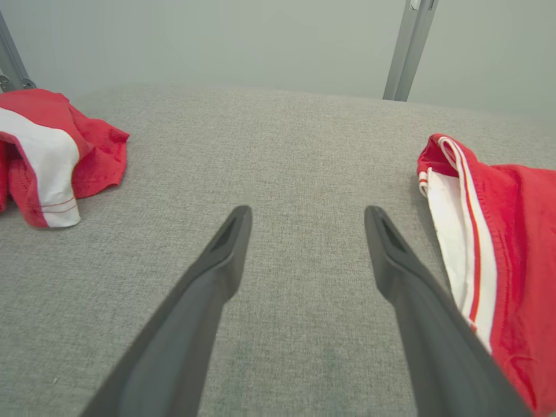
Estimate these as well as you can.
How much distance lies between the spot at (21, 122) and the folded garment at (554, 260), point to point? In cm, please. 37.4cm.
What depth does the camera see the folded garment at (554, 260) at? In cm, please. 15.3cm.
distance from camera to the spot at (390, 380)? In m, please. 0.145m.
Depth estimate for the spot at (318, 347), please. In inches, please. 6.1in.
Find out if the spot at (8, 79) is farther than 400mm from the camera Yes.
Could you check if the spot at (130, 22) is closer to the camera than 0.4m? No.
